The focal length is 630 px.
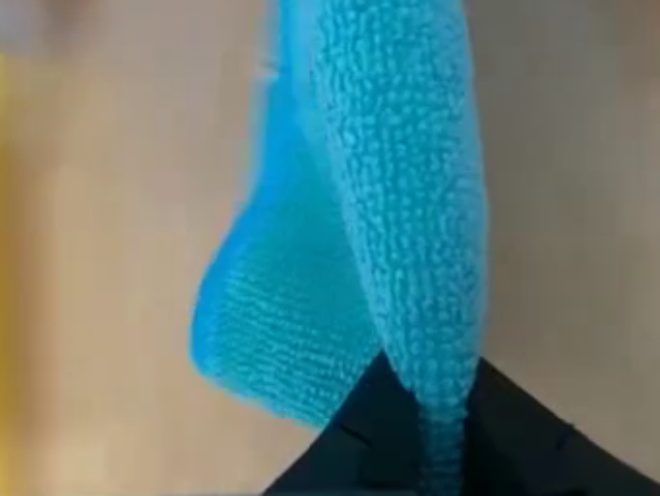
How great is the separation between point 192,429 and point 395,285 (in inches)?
5.29

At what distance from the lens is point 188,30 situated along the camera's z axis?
9.54 inches

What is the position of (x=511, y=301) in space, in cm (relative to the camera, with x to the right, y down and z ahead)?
(4.3, 1.2, 14.3)

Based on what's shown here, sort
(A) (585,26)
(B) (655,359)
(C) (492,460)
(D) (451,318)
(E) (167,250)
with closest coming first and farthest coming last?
(C) (492,460) → (D) (451,318) → (B) (655,359) → (A) (585,26) → (E) (167,250)

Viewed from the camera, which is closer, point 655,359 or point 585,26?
point 655,359

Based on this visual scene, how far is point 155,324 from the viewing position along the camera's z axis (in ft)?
0.737

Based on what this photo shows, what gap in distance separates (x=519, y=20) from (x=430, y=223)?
0.087m

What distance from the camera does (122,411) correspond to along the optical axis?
228 mm

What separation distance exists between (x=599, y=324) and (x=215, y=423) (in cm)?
12.2

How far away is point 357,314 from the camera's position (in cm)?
11.9

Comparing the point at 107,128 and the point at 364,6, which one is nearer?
the point at 364,6

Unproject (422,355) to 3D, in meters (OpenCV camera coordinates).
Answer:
(0.013, 0.016, 0.089)

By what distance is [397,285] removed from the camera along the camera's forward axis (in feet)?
0.304

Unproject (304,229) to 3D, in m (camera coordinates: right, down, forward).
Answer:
(-0.005, -0.004, 0.131)

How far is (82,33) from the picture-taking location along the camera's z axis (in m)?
0.293

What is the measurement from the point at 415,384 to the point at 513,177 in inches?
3.08

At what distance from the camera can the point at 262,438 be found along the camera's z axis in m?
0.184

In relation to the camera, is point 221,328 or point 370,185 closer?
point 370,185

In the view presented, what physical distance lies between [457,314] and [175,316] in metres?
0.147

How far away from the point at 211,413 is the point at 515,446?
147 mm

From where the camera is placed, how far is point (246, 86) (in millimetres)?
216

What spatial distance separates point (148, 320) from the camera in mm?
228

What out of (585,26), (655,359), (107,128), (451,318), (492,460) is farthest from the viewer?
(107,128)
